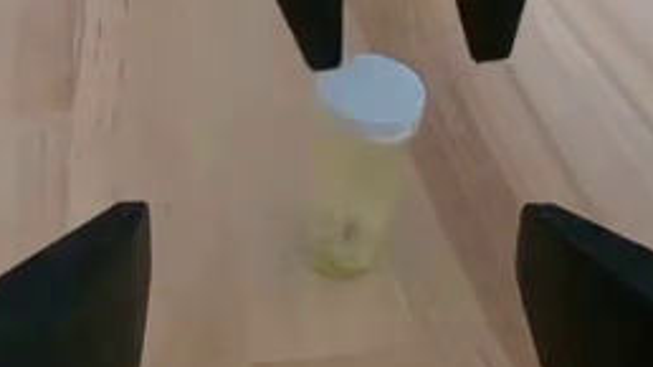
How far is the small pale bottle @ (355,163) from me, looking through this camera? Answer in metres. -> 0.214 metres from the camera.
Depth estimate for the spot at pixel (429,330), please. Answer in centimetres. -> Roughly 23.7 centimetres.
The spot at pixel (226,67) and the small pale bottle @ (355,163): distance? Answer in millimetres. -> That's roughly 112 millimetres.
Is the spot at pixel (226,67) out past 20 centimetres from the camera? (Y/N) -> Y.
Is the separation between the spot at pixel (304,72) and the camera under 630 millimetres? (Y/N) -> Y.
